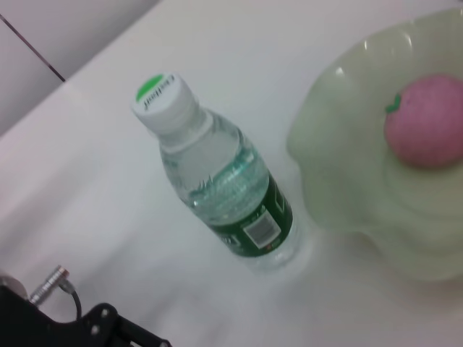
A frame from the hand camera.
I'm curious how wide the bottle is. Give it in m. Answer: approx. 0.058 m
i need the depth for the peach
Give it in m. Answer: approx. 0.302 m
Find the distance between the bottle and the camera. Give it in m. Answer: approx. 0.265 m
